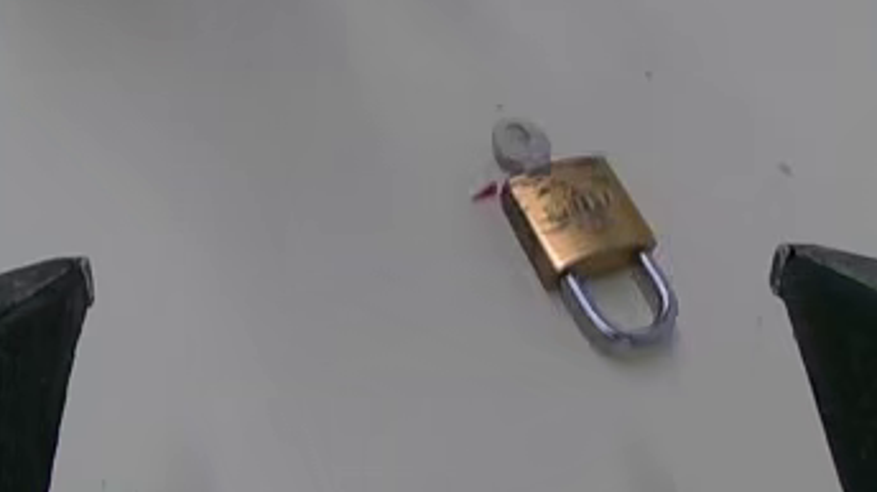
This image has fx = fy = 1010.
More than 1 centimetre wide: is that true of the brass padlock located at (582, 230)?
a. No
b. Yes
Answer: b
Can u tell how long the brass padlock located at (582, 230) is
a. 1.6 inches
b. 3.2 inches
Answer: a
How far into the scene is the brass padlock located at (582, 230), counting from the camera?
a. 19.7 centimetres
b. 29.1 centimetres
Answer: a
